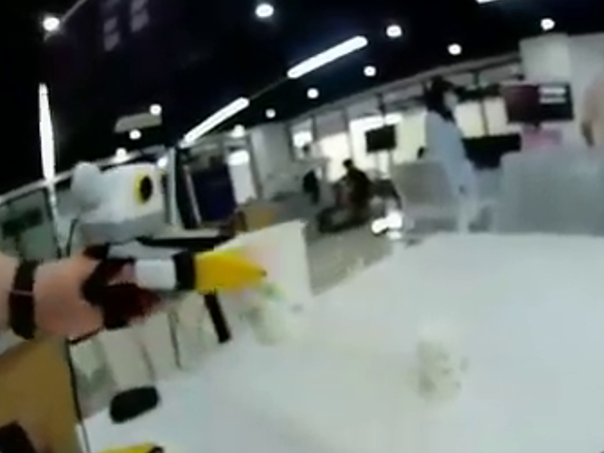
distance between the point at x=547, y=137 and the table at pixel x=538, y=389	304 cm
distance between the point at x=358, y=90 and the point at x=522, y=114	353 cm
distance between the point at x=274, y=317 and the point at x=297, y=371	32 cm
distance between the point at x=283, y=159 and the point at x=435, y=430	572 cm
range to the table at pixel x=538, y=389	35 cm
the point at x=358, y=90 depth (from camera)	577 cm
